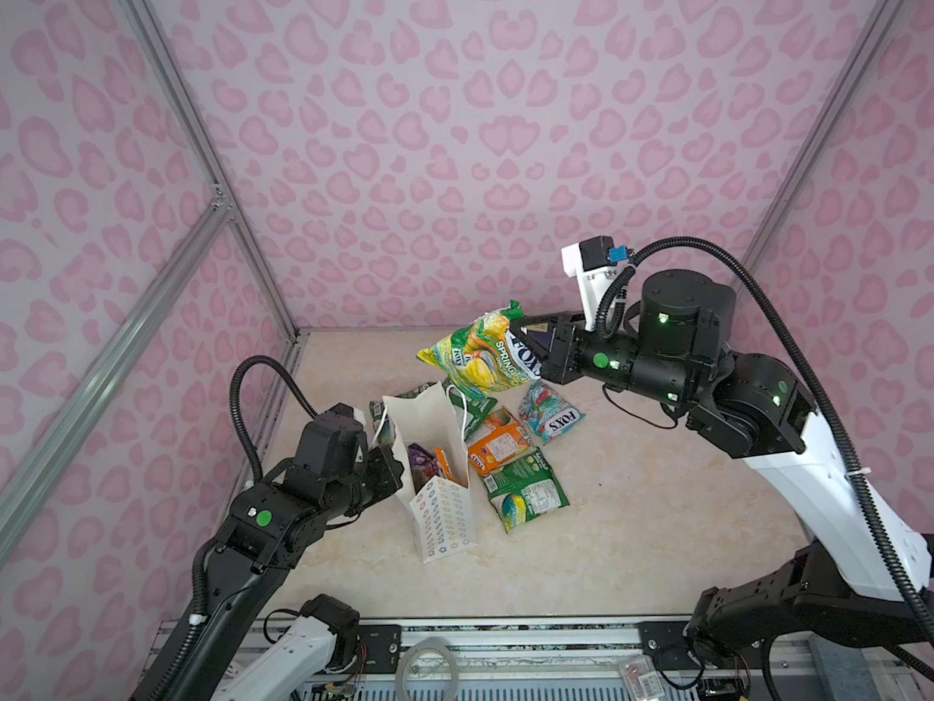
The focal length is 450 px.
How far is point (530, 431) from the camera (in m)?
1.01
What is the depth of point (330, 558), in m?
0.84
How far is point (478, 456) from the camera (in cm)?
95.0
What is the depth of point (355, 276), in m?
1.13
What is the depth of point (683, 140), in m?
0.90
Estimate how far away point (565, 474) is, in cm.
95.4
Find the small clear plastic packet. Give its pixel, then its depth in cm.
(640, 678), 70.1 cm
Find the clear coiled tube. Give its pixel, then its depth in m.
(439, 645), 0.708 m
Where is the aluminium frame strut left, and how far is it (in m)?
(215, 209), 0.902 m
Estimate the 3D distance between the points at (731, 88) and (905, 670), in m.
1.05
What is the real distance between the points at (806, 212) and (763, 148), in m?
0.17
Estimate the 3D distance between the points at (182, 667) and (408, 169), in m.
0.87
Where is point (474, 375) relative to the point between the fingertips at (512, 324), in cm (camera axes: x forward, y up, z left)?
4.4, -6.1, 4.6
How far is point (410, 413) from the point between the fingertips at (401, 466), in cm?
10.8
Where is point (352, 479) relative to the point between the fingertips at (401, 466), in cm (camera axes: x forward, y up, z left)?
-14.5, 1.7, 3.4
